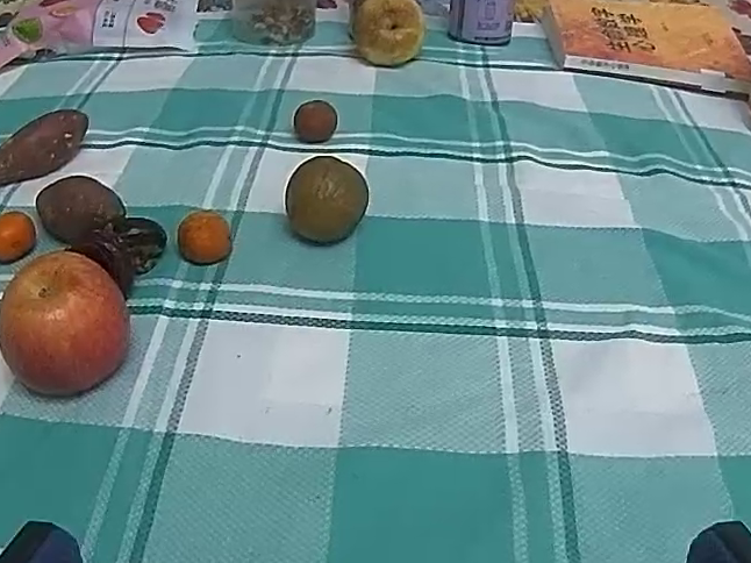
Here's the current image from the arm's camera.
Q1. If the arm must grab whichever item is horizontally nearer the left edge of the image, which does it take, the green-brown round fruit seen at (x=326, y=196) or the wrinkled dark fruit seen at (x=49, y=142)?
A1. the wrinkled dark fruit

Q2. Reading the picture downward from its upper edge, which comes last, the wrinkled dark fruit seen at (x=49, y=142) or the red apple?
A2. the red apple

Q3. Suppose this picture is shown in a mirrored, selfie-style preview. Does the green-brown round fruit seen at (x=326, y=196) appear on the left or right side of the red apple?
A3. left

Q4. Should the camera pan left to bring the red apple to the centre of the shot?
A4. yes

